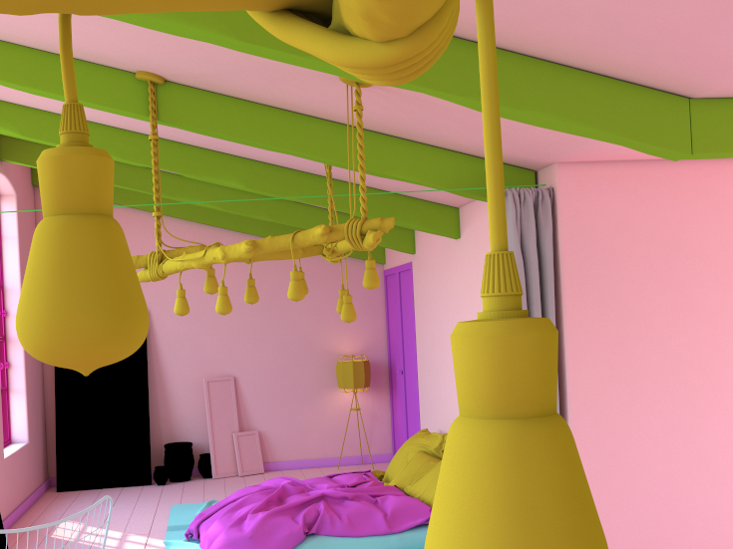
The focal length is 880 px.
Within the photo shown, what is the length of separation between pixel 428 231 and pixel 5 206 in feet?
16.7

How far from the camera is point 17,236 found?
33.2 feet

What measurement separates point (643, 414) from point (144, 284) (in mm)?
7191

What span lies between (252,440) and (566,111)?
809 centimetres

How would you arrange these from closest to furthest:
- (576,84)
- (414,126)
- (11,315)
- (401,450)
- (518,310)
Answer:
(518,310) → (576,84) → (414,126) → (401,450) → (11,315)

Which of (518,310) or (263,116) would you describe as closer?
(518,310)

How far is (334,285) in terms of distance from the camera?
38.6 ft

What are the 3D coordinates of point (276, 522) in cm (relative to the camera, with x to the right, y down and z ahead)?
(-72, 200, 702)

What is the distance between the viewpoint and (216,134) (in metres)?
5.94

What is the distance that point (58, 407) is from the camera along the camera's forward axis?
10.8 meters

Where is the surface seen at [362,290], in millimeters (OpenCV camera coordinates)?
(-56, 215, 11834)

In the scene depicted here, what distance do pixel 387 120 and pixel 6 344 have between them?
6293mm

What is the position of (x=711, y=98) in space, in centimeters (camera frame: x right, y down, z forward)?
(164, -84, 434)

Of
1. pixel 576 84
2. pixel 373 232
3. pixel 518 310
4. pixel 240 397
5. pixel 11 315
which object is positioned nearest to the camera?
pixel 518 310

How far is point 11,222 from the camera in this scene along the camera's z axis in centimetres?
1010

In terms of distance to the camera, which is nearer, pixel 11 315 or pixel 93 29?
pixel 93 29

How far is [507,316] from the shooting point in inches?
19.1

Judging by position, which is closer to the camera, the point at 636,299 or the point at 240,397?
the point at 636,299

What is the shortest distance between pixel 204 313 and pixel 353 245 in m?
6.76

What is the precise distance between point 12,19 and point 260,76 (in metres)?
1.50

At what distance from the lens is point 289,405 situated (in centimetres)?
1158

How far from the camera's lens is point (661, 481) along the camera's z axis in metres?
6.00

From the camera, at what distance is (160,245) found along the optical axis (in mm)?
5811
